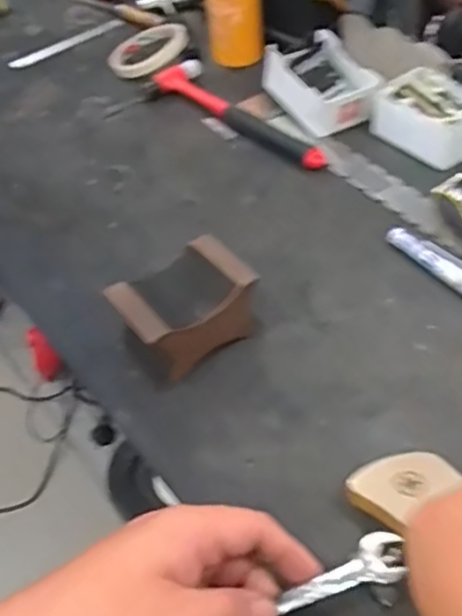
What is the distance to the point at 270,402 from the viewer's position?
0.461 metres

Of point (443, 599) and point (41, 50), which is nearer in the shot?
point (443, 599)

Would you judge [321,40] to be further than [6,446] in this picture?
No

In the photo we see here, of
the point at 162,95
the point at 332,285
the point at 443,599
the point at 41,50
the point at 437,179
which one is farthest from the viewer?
the point at 41,50

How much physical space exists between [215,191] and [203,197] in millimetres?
14

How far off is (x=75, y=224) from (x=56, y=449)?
78.5 cm

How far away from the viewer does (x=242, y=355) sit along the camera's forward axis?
1.608 feet

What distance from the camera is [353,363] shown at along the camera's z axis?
478 mm

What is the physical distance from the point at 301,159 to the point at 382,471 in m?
0.348

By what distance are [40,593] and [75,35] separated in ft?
2.551

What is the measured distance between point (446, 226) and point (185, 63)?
0.390m

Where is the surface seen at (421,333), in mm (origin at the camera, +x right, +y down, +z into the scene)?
(146, 19, 493)

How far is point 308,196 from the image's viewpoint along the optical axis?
60.8 cm

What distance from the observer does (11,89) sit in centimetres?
83.5

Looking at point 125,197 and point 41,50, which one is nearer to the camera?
point 125,197

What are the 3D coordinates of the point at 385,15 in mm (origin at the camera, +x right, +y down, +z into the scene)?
(165, -312, 669)

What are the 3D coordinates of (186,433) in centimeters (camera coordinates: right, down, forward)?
(-3.0, 8.5, 45.1)

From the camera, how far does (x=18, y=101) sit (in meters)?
0.772

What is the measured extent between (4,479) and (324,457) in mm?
1055

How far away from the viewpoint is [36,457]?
1.313 m

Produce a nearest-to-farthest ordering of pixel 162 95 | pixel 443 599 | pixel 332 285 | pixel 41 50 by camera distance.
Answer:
pixel 443 599 < pixel 332 285 < pixel 162 95 < pixel 41 50

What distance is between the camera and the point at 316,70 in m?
0.680

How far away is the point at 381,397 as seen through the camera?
454 mm
